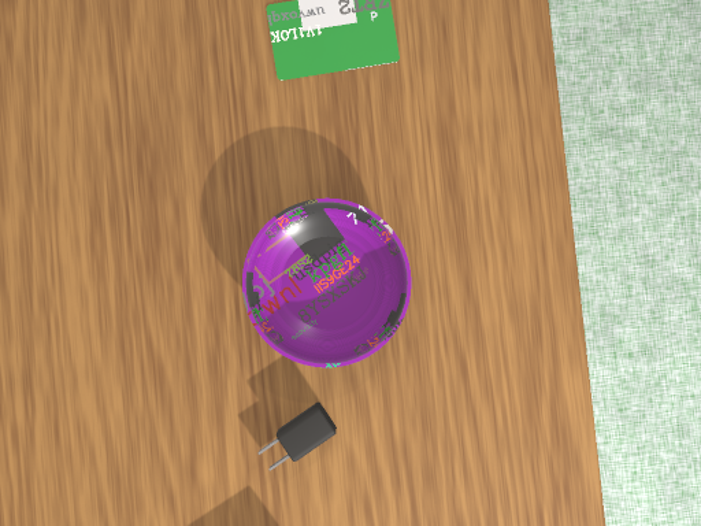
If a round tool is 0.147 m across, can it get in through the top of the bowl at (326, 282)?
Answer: No
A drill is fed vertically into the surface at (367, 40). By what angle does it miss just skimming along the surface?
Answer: 90°
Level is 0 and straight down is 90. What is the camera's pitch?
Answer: 88°
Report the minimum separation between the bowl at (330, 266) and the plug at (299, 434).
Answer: 0.027 m
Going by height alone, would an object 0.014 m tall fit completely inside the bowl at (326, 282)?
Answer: Yes
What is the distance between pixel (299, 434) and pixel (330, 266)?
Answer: 0.112 m
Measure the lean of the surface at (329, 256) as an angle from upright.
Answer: 90°
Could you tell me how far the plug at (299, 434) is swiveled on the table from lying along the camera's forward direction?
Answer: 56°
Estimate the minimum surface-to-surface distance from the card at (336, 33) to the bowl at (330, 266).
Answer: 0.092 m
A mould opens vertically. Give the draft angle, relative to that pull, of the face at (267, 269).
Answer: 55°
